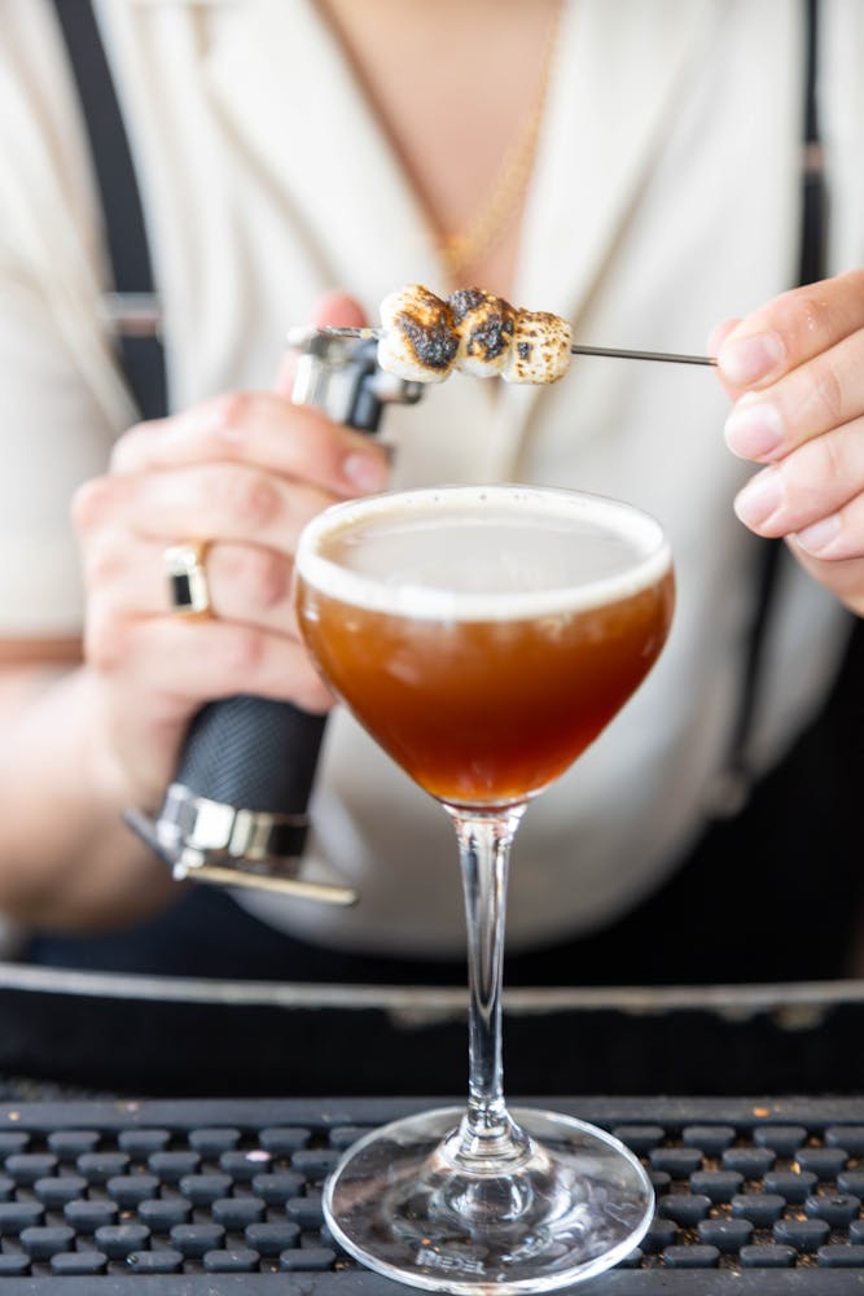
[request] Quick check: width of the toasted marshmallow at column 417, row 336? (in millimetres) Format: JSON
[reply] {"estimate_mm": 17}
[request] how wide would u say the black torch handle is
(in millimetres) Format: JSON
[reply] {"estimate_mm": 32}
[request] Figure out the length of the amber cocktail drink. (in millimetres) Format: JSON
[reply] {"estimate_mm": 173}
